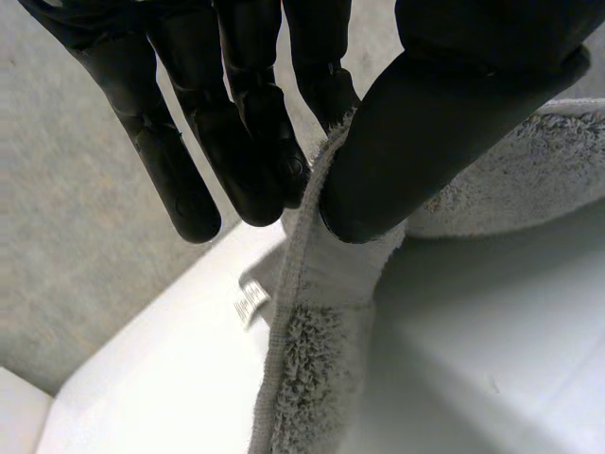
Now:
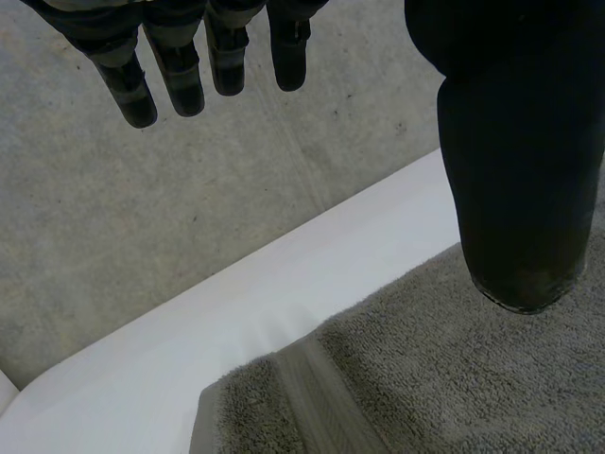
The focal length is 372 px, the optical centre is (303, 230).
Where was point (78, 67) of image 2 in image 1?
[13, 62]
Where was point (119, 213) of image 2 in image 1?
[101, 209]
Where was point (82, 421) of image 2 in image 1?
[126, 413]
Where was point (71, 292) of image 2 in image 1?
[75, 296]
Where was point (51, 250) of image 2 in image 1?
[43, 260]
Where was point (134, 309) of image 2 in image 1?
[142, 299]
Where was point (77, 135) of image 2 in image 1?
[35, 138]
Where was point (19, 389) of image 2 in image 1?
[52, 395]
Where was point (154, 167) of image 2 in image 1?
[124, 155]
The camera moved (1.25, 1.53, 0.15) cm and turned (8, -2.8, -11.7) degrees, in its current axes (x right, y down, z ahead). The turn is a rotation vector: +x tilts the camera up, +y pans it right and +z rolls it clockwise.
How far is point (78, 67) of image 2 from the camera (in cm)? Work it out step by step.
In image 1: (13, 62)
Lens distortion: small
Corrected for the turn = (13, 62) rotated by (-8, 2.8, 11.7) degrees = (88, 78)
Disparity in y = 78 - 67 = 11 px
Pixels from centre = 78 - 230 = -152 px
Depth = (focal length * move down - pixels from centre * move ahead) / disparity = (372 * 1.53 - (-152) * 0.15) / 11 = (569.16 - (-22.8)) / 11 = 591.96 / 11 = 53.8 cm
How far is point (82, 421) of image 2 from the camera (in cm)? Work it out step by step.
In image 1: (126, 413)
Lens distortion: small
Corrected for the turn = (126, 413) rotated by (-8, 2.8, 11.7) degrees = (95, 435)
Disparity in y = 435 - 421 = 14 px
Pixels from centre = 435 - 230 = 205 px
Depth = (focal length * move down - pixels from centre * move ahead) / disparity = (372 * 1.53 - 205 * 0.15) / 14 = (569.16 - 30.75) / 14 = 538.41 / 14 = 38.5 cm
